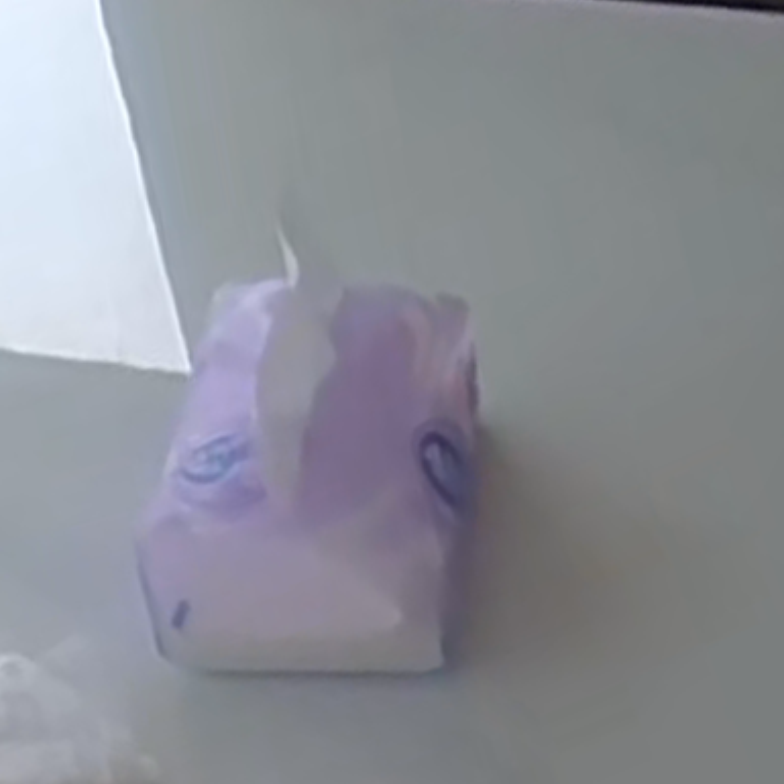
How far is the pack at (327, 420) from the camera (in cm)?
55.7
